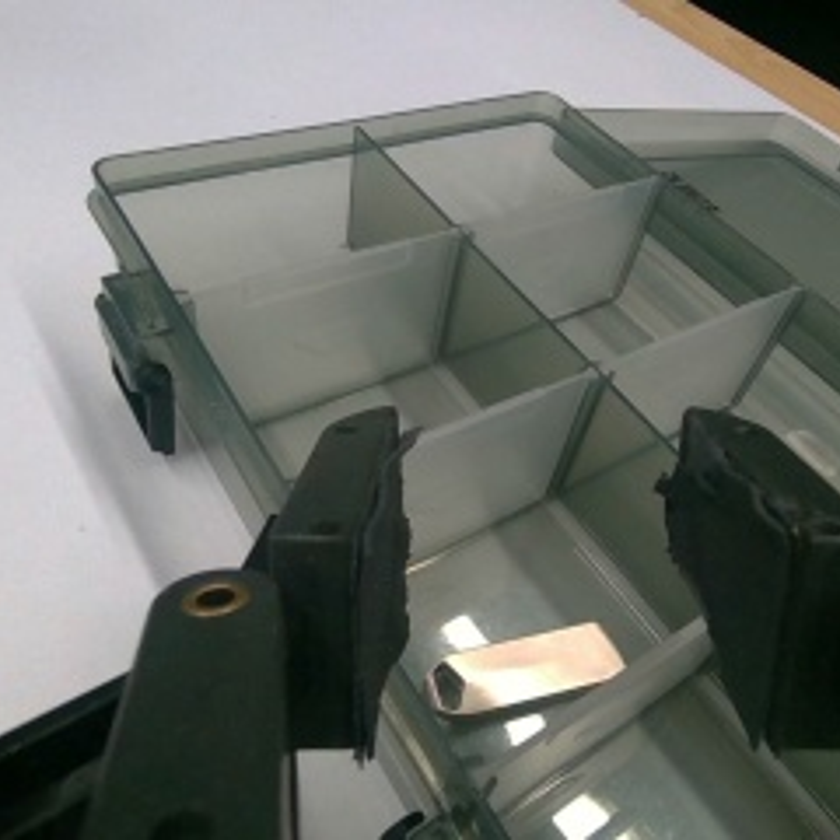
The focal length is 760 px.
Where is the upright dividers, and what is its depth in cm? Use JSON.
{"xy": [488, 449], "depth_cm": 14.2}
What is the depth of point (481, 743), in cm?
13.6
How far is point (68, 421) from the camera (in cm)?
16.9
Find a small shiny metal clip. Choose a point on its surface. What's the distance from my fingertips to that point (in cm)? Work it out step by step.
Where the fingertips would meet: at (534, 464), depth ~ 11.2 cm
Small shiny metal clip: at (526, 670), depth ~ 14.2 cm
Ahead = object depth - fingertip depth = 14.2 - 11.2 = 3.0 cm
Right of the fingertips ~ 0.1 cm
Down from the fingertips ~ 4.0 cm
Straight-line distance = sqrt(ahead**2 + right**2 + down**2) = sqrt(3.0**2 + 0.1**2 + 4.0**2) = 5.0 cm
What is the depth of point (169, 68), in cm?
28.1
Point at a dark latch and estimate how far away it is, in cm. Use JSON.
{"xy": [148, 376], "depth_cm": 14.5}
